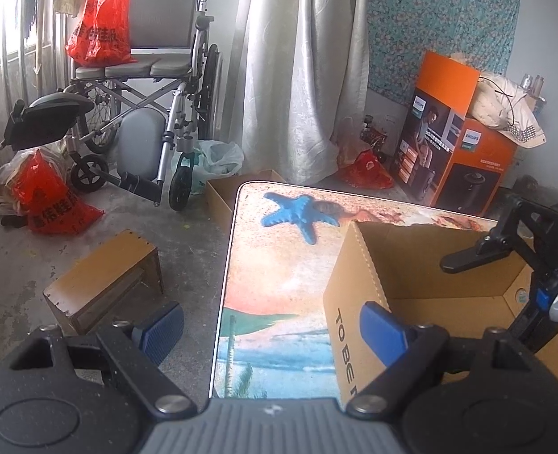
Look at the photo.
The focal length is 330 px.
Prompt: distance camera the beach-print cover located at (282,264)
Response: 418 millimetres

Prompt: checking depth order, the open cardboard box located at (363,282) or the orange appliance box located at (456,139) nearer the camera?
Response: the open cardboard box

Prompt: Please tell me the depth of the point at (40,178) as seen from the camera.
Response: 902 millimetres

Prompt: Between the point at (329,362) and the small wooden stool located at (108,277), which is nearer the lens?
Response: the point at (329,362)

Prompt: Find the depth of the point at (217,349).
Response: 307 millimetres

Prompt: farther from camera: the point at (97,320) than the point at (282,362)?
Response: yes

